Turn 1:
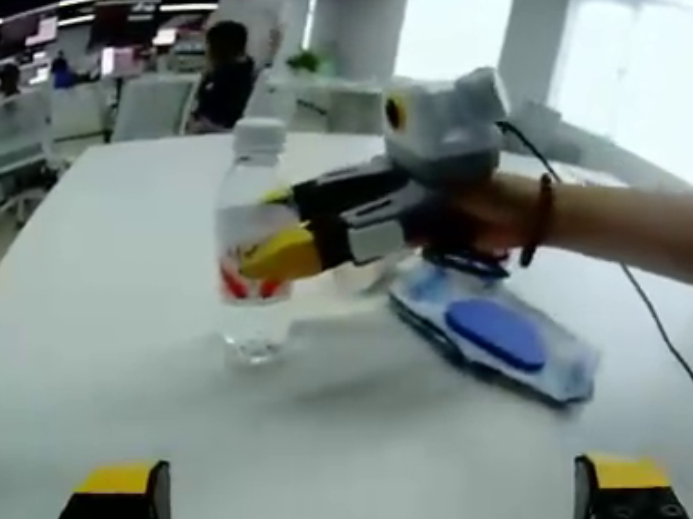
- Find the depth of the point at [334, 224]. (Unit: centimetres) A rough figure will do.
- Somewhere near 23 centimetres.
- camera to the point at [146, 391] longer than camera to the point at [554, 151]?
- No.
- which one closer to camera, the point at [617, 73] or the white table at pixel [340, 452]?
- The white table at pixel [340, 452], I think.
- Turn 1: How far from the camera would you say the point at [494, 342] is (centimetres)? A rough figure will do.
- About 33 centimetres.
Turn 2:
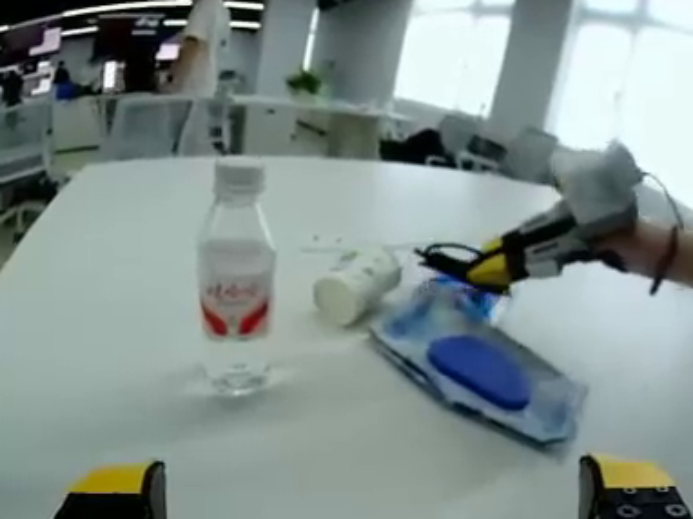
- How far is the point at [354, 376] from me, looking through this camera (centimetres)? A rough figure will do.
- 32 centimetres.
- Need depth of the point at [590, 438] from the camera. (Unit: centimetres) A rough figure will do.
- About 28 centimetres from the camera.
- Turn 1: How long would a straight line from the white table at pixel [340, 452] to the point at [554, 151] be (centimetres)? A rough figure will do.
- It comes to 296 centimetres.
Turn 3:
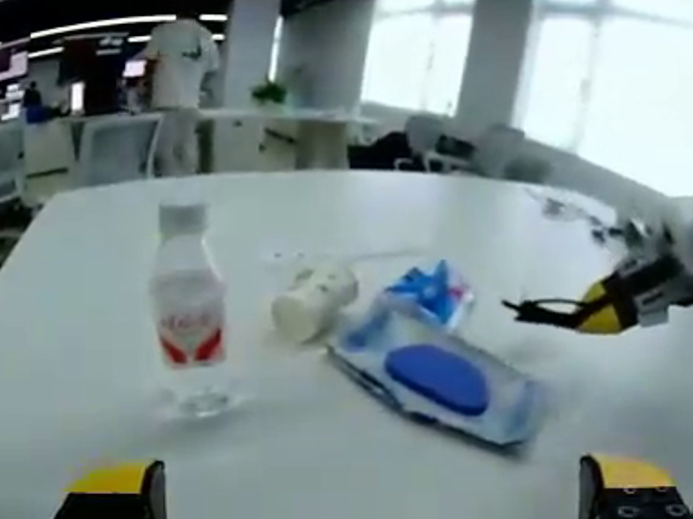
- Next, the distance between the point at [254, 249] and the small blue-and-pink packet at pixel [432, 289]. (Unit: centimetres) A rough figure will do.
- The distance is about 28 centimetres.
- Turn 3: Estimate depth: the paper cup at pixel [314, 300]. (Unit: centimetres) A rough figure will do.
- Its depth is about 39 centimetres.
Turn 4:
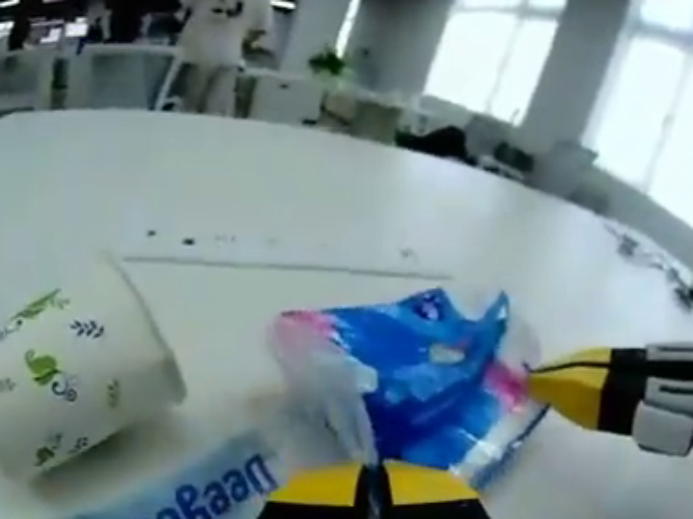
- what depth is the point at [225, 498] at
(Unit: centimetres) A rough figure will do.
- I'd say 11 centimetres.
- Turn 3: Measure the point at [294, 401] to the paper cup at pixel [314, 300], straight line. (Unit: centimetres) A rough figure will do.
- Best guess: 11 centimetres.
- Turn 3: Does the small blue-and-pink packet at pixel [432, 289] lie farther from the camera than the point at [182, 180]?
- No.
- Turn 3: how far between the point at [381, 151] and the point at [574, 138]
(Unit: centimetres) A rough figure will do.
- Best guess: 141 centimetres.
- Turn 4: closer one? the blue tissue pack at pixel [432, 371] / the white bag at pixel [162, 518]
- It looks like the white bag is nearer.
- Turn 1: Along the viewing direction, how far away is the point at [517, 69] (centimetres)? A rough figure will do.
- 275 centimetres from the camera.
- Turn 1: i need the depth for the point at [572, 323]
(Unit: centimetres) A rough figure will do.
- 39 centimetres.
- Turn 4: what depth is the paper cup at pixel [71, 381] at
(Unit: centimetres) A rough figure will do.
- It's roughly 10 centimetres from the lens.
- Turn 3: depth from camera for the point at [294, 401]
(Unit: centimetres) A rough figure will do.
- About 32 centimetres.
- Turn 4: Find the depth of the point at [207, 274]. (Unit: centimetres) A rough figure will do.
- I'd estimate 26 centimetres.
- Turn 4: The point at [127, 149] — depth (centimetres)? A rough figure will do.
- Depth: 46 centimetres.
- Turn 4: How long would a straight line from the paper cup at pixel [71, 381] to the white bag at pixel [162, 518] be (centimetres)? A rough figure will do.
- Close to 5 centimetres.
